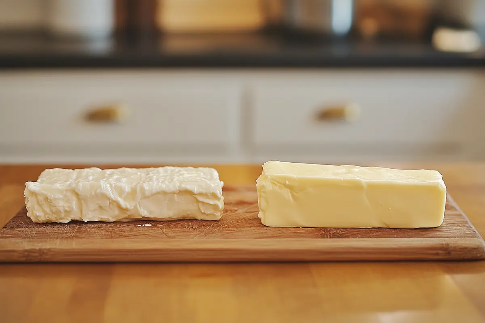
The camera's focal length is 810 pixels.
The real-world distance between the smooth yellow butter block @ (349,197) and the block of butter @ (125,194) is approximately 6 inches.
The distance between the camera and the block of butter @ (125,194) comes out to 20 inches.
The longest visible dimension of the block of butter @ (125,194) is 5 inches.
